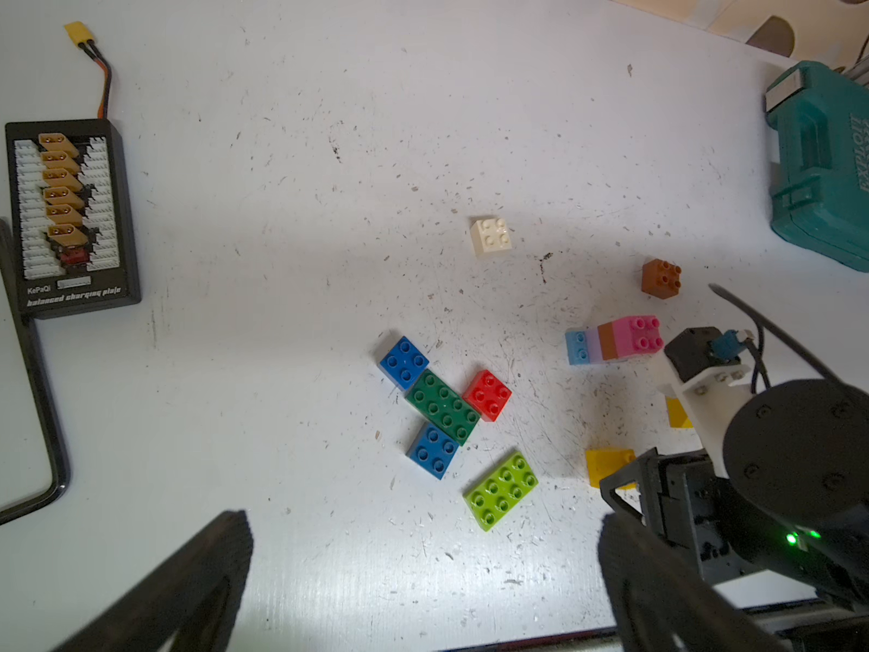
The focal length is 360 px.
In the camera image, which side of the black charging board at (59, 288) is the hand on: right or left?
Right.

Given the black charging board at (59, 288), is the hex key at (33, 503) down or up from it in the picture?
Down.

Should the robot move its gripper left or right to get away from the hex key?
Right.

